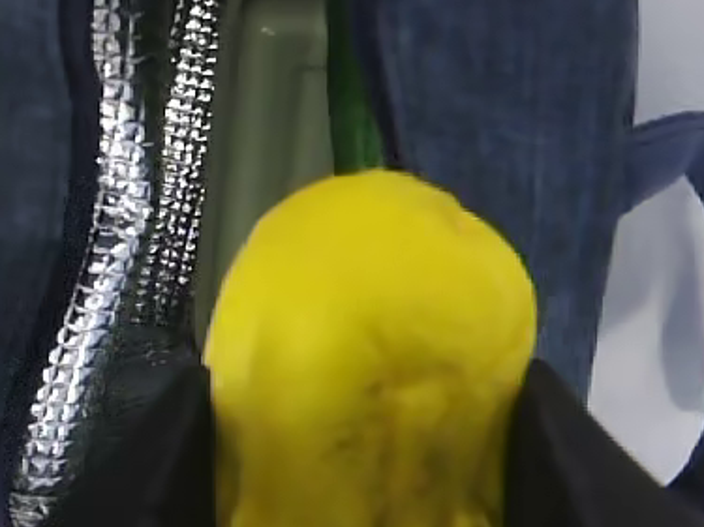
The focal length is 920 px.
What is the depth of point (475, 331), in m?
0.105
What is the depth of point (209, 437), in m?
0.104
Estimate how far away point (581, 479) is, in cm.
8.9
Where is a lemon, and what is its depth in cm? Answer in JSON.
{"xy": [370, 340], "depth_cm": 10.2}
